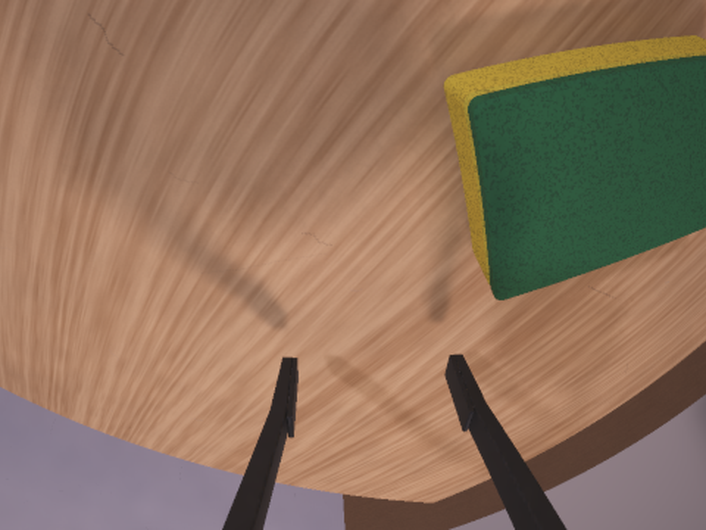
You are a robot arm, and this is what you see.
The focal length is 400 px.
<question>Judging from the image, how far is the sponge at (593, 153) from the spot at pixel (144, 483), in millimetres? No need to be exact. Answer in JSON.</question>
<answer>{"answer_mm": 504}</answer>
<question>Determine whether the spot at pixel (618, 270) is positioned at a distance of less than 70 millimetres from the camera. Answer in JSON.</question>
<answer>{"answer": false}</answer>
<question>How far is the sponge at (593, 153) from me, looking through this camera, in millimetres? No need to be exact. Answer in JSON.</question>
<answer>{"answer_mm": 93}</answer>
